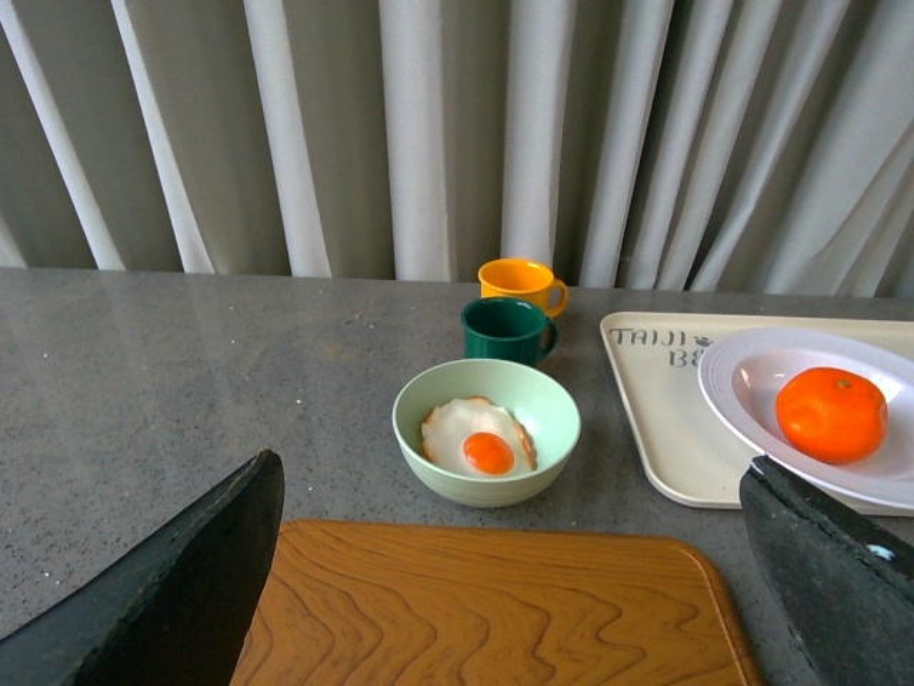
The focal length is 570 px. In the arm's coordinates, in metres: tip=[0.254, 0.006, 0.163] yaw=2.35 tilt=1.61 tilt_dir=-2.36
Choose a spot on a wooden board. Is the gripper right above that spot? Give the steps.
Wooden board: at (366, 603)
Where the gripper would land: below the picture
Error right in the picture ~ -0.052 m
Error up in the picture ~ 0.134 m
Picture right, in the arm's axes = (cos(yaw), sin(yaw)) = (cos(2.35), sin(2.35)) = (-0.703, 0.711)
Picture up, in the arm's axes = (-sin(yaw), cos(yaw)) = (-0.711, -0.703)
Move = error right * picture right + error up * picture up = -0.052 * (-0.703, 0.711) + 0.134 * (-0.711, -0.703) = (-0.059, -0.131) m
New position = tip + move = (0.254, 0.006) + (-0.059, -0.131) = (0.195, -0.125) m
Length of the move = sqrt((-0.059)**2 + (-0.131)**2) = 0.144 m
Lined up (within 0.02 m)? 0.144 >= 0.02, so no
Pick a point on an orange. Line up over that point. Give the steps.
Orange: at (830, 410)
Where the gripper would land: below the picture
Error right in the picture ~ 0.266 m
Error up in the picture ~ 0.258 m
Picture right, in the arm's axes = (cos(yaw), sin(yaw)) = (cos(2.35), sin(2.35)) = (-0.703, 0.711)
Picture up, in the arm's axes = (-sin(yaw), cos(yaw)) = (-0.711, -0.703)
Move = error right * picture right + error up * picture up = 0.266 * (-0.703, 0.711) + 0.258 * (-0.711, -0.703) = (-0.370, 0.008) m
New position = tip + move = (0.254, 0.006) + (-0.370, 0.008) = (-0.116, 0.014) m
Length of the move = sqrt((-0.370)**2 + 0.008**2) = 0.370 m
Lined up to begin with (within 0.02 m)? 0.370 >= 0.02, so no
